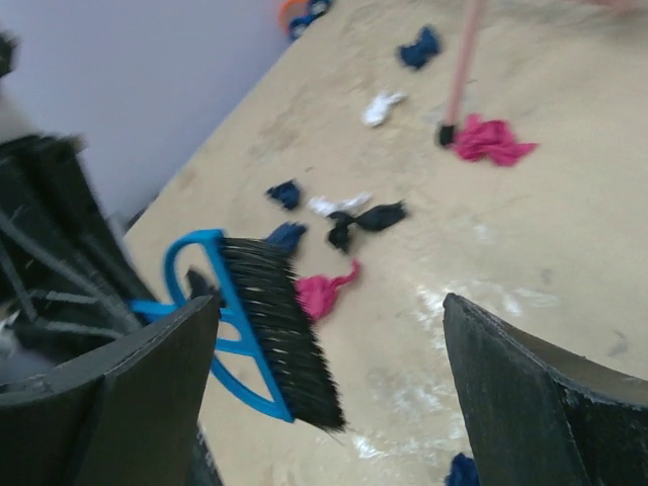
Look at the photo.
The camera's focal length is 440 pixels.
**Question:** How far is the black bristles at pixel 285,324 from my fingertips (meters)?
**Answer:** 0.040

